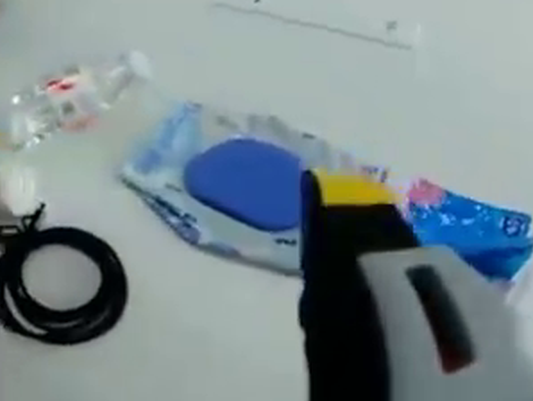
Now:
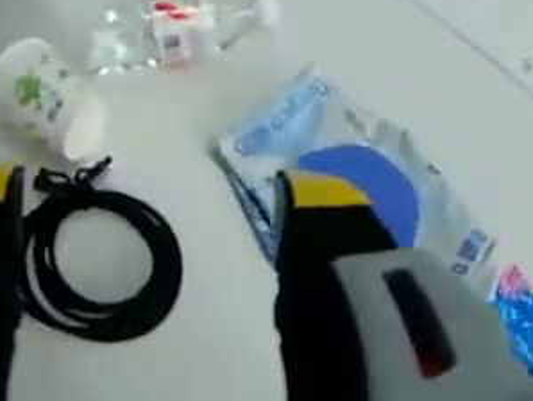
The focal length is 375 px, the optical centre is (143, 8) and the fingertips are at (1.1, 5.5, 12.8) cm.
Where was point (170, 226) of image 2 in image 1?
[106, 242]
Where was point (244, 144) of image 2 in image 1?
[142, 166]
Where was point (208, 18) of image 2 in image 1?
[89, 83]
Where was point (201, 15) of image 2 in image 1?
[83, 81]
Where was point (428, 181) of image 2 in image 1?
[306, 146]
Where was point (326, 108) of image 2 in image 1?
[200, 120]
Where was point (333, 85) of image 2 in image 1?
[202, 101]
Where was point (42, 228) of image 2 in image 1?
[7, 268]
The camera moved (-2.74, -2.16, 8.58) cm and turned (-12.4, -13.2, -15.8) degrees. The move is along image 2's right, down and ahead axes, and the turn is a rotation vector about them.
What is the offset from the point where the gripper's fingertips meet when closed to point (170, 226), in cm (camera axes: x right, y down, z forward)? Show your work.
In image 1: (106, 242)
Lens distortion: significant, but it mostly cancels in the depth
Without the rotation = (106, 242) rotated by (12.4, 13.2, 15.8) degrees = (146, 135)
Disparity in y = 135 - 226 = -91 px
Pixels from centre = 135 - 8 = 127 px
Depth = (focal length × move down - pixels from centre × move ahead) / disparity = (375 × (-2.16) - 127 × 8.58) / (-91) = (-810 - 1089.66) / (-91) = -1899.66 / (-91) = 20.9 cm
Right of the camera ≈ 1.7 cm
Down from the camera ≈ 13.8 cm
Offset = (right, down, depth) - fingertips = (1.7, 13.8, 20.9) - (1.1, 5.5, 12.8) = (0.6, 8.3, 8.1) cm
Would closing now pinch that exact spot? no
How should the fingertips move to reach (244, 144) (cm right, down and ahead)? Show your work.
In image 1: (142, 166)
Lens distortion: significant, but it mostly cancels in the depth
Without the rotation = (142, 166) rotated by (12.4, 13.2, 15.8) degrees = (196, 85)
Disparity in y = 85 - 144 = -59 px
Pixels from centre = 85 - 8 = 77 px
Depth = (focal length × move down - pixels from centre × move ahead) / disparity = (375 × (-2.16) - 77 × 8.58) / (-59) = (-810 - 660.66) / (-59) = -1470.66 / (-59) = 24.9 cm
Right of the camera ≈ 7.2 cm
Down from the camera ≈ 9.7 cm
Offset = (right, down, depth) - fingertips = (7.2, 9.7, 24.9) - (1.1, 5.5, 12.8) = (6.1, 4.2, 12.1) cm
Would closing now pinch that exact spot? no
